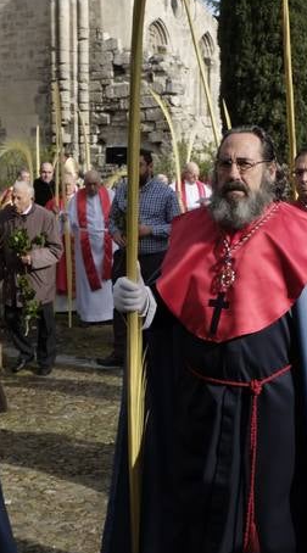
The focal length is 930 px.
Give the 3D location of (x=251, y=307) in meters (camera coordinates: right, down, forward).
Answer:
(0.33, 0.10, 3.16)

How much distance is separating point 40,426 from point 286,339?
4082mm

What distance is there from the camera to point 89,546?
4655mm

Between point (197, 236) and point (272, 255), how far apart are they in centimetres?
35

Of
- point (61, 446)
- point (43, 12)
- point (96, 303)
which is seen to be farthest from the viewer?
point (43, 12)

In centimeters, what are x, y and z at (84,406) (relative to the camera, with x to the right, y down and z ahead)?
(-55, 104, 759)

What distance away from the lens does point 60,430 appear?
270 inches

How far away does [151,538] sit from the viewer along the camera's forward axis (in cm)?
348

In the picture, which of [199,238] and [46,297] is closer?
[199,238]

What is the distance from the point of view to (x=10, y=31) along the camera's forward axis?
2713 cm

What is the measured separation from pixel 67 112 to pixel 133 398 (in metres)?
22.5

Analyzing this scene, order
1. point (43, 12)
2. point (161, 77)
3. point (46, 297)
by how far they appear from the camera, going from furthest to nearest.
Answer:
point (43, 12)
point (161, 77)
point (46, 297)

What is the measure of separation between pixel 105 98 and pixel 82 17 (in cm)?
265

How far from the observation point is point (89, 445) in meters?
6.45

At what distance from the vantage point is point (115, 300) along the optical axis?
3.25m

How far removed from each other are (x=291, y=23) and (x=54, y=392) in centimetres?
828

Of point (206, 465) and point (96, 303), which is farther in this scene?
point (96, 303)

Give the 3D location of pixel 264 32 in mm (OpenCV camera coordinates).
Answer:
(1696, -3715, 13959)

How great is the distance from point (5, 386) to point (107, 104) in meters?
17.7

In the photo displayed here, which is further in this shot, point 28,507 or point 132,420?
point 28,507

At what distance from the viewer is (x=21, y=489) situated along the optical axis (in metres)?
5.53

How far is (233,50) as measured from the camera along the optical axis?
14236 mm

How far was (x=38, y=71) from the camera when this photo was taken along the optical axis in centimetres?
2680
